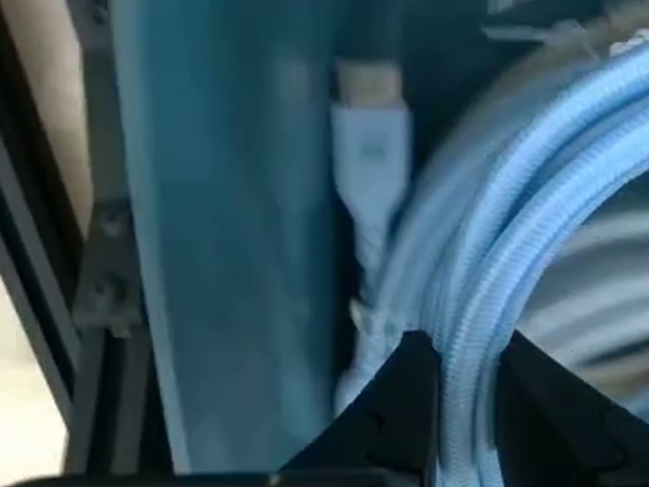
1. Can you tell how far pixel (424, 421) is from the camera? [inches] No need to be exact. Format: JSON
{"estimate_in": 3}
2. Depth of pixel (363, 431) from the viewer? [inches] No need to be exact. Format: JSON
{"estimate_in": 3}
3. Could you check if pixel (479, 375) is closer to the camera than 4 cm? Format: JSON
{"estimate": false}
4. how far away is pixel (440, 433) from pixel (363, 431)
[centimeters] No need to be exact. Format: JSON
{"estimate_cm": 3}
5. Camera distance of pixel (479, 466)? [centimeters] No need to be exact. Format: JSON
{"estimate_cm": 9}
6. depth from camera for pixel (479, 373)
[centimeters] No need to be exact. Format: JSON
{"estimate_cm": 9}
